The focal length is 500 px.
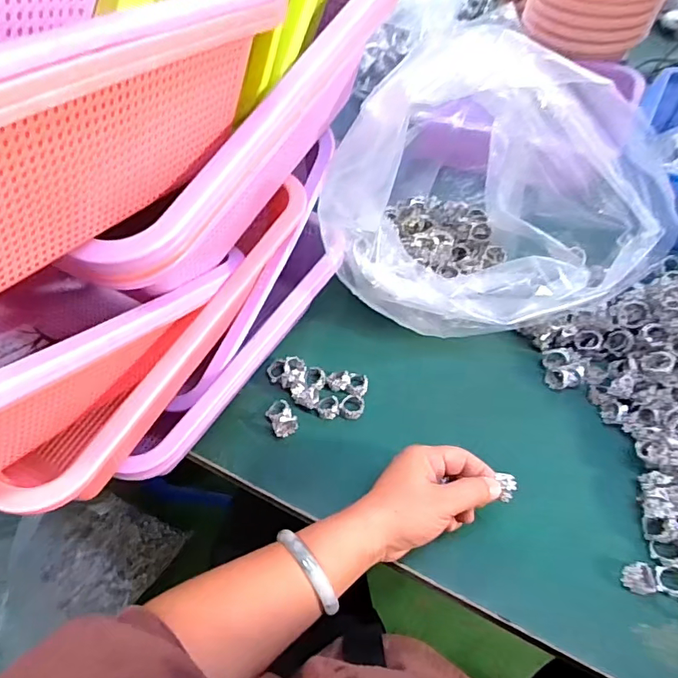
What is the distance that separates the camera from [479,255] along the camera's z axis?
1.798ft

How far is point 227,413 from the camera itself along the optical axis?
453 millimetres

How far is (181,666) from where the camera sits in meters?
0.241

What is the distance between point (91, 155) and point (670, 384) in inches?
18.38

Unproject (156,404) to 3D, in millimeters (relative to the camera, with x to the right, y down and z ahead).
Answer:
(-135, 49, 350)

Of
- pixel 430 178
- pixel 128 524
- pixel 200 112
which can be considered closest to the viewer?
pixel 200 112

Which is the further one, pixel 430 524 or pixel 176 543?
pixel 176 543

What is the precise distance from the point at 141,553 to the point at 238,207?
814 millimetres

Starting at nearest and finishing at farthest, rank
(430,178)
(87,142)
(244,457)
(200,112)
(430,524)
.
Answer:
(87,142) → (200,112) → (430,524) → (244,457) → (430,178)

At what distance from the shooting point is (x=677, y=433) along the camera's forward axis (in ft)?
1.449

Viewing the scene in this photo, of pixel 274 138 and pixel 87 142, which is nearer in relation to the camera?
pixel 87 142

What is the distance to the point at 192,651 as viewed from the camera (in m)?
0.262

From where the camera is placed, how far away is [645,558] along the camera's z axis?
39.5cm

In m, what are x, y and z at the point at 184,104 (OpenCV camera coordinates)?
(-0.078, -0.111, 0.257)

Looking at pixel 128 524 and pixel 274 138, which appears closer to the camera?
pixel 274 138

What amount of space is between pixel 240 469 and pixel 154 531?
667mm

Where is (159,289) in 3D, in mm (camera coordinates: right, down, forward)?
(-105, -27, 286)

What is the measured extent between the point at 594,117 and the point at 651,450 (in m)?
0.264

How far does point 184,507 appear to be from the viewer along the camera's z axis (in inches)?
36.80

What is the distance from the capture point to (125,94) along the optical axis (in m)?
0.232

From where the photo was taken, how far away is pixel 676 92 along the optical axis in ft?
2.235

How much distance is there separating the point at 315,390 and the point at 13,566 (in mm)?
580

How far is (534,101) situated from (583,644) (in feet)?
1.416
